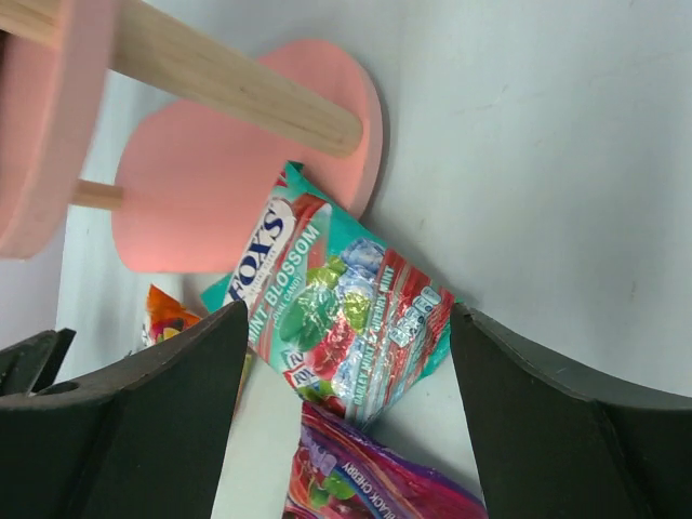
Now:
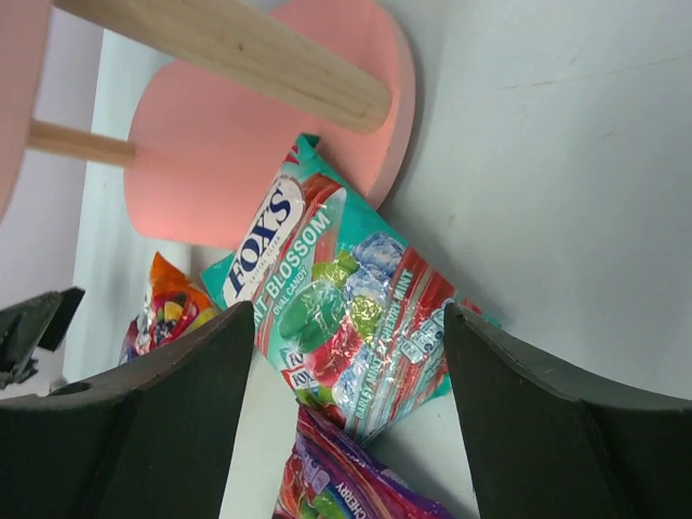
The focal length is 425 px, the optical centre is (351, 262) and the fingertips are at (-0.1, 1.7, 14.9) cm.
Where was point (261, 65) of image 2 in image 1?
[259, 103]
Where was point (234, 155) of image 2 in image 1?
[223, 187]
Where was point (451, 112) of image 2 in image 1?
[413, 135]
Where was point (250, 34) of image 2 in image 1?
[249, 78]
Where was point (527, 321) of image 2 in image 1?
[492, 301]
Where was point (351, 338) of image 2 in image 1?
[345, 332]
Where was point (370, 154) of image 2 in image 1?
[348, 173]
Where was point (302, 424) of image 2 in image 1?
[306, 417]
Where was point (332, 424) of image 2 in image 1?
[333, 414]
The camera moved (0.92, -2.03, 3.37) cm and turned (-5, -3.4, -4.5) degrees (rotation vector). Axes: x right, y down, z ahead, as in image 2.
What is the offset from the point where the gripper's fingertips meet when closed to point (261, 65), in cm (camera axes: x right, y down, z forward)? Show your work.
Same point in image 1: (259, 103)
Lens distortion: small
With the camera's turn undone = (259, 103) rotated by (5, 3.4, 4.5) degrees = (297, 55)
Shift in x = 297 - 261 = 36 px
Pixels from centre = 297 - 351 = -54 px
Depth = (focal length · move right - pixels from centre · move ahead) / shift = (425 · 0.92 - (-54) · 3.37) / 36 = (391 - (-181.98)) / 36 = 572.98 / 36 = 15.9 cm
Right of the camera = (x - centre x) · depth / focal length = (261 - 351) · 15.9 / 425 = -3.4 cm
Down from the camera = (y - centre y) · depth / focal length = (65 - 262) · 15.9 / 425 = -7.4 cm
From the fingertips = (right, down, depth) - fingertips = (-3.4, -7.4, 15.9) - (-0.1, 1.7, 14.9) = (-3.3, -9.1, 1.0) cm
Between the fingers? no
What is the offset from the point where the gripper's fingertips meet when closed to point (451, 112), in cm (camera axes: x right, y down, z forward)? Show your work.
Same point in image 1: (413, 135)
Lens distortion: small
With the camera's turn undone = (413, 135) rotated by (5, 3.4, 4.5) degrees = (453, 98)
Shift in y = 98 - 112 = -14 px
Pixels from centre = 98 - 262 = -164 px
Depth = (focal length · move down - pixels from centre · move ahead) / shift = (425 · (-2.03) - (-164) · 3.37) / (-14) = (-862.75 - (-552.68)) / (-14) = -310.07 / (-14) = 22.1 cm
Right of the camera = (x - centre x) · depth / focal length = (451 - 351) · 22.1 / 425 = 5.2 cm
Down from the camera = (y - centre y) · depth / focal length = (112 - 262) · 22.1 / 425 = -7.8 cm
From the fingertips = (right, down, depth) - fingertips = (5.2, -7.8, 22.1) - (-0.1, 1.7, 14.9) = (5.3, -9.5, 7.2) cm
Between the fingers? no
